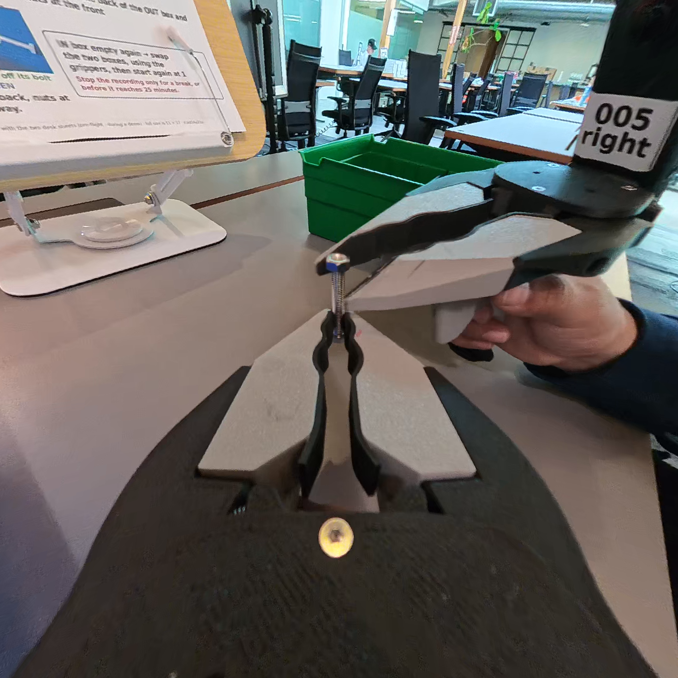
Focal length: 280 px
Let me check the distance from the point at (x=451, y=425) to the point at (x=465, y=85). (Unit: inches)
265.1 in.

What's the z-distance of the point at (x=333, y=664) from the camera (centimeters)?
3.8 cm.

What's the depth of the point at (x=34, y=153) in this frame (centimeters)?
19.3 cm.

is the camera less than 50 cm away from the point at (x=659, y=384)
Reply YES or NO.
YES.

